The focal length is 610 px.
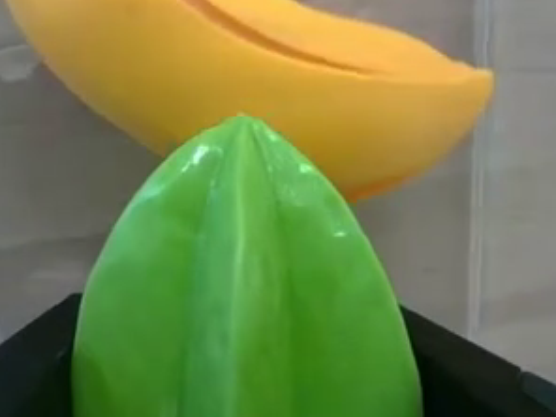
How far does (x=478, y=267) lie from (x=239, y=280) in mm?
103

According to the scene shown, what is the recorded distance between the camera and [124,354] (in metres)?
0.078

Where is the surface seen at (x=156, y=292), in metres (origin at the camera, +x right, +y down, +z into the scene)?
(-0.016, 0.011, 0.080)

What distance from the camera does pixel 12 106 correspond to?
12.0 cm

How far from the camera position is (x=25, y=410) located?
63 mm

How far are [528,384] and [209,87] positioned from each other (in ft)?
0.195

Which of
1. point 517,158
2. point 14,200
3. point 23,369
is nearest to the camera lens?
point 23,369

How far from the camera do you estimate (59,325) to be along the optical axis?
0.280 feet

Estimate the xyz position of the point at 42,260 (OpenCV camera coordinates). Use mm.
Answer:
(-53, 12, 131)

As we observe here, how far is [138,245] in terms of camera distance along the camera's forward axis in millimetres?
81

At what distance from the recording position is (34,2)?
0.090 meters

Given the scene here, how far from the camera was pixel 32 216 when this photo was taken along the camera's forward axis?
128mm

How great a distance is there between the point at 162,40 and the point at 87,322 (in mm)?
43

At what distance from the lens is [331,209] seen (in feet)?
0.272

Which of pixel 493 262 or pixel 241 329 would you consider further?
pixel 493 262

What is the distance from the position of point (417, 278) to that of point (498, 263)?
22 millimetres

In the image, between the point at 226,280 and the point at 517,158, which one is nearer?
the point at 226,280

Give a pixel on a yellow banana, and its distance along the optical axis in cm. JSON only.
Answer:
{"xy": [215, 27], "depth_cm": 9.1}
